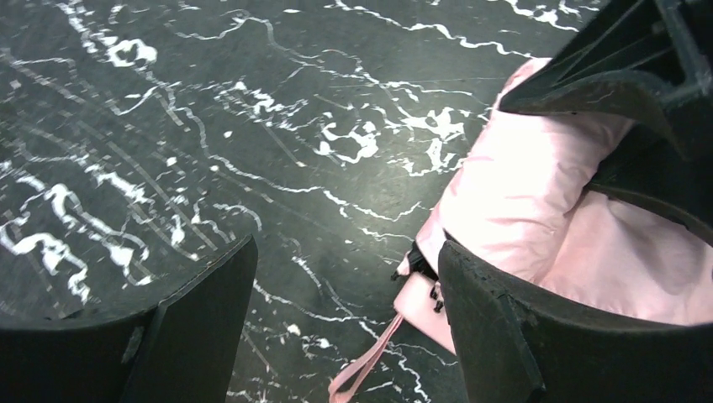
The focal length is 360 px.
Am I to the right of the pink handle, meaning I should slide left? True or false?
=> False.
